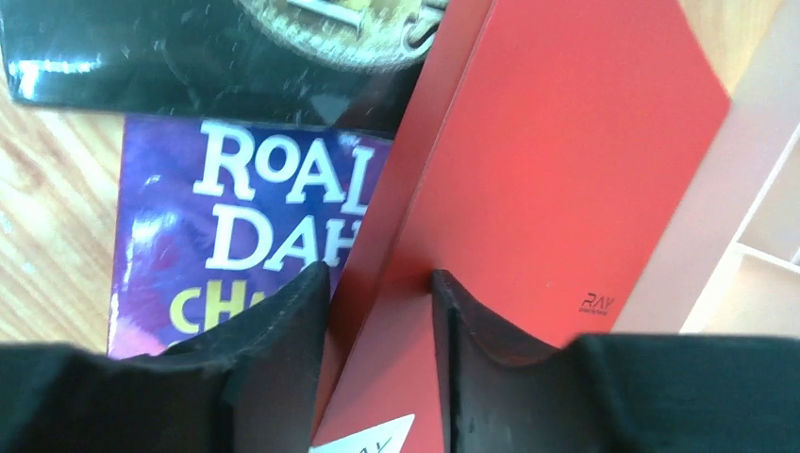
Hey, is the red cover at (551, 145) within 3.7 centimeters of your fingertips right now? Return a boolean.
false
